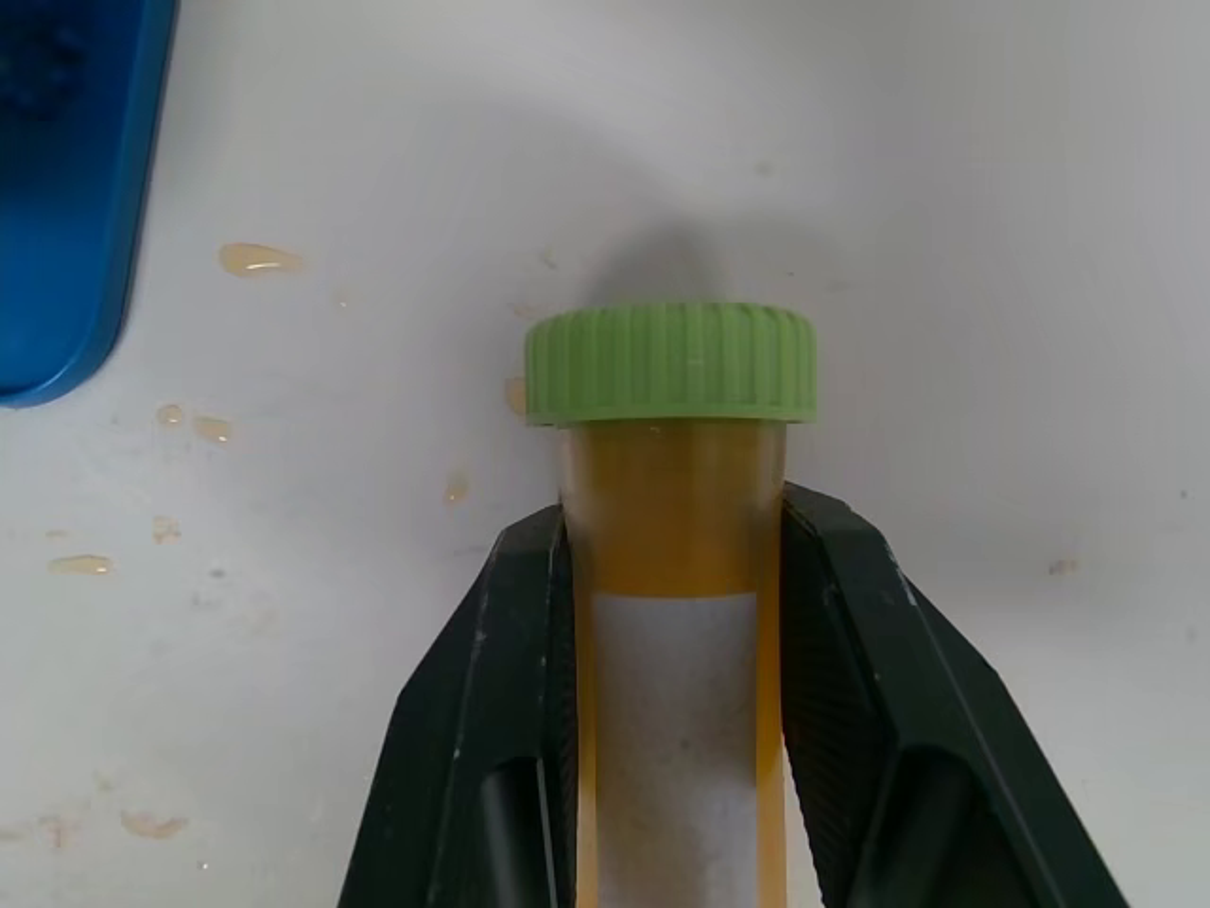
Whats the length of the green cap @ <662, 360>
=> Around 3.3 centimeters long.
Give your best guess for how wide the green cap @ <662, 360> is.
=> Maybe 1.2 centimeters.
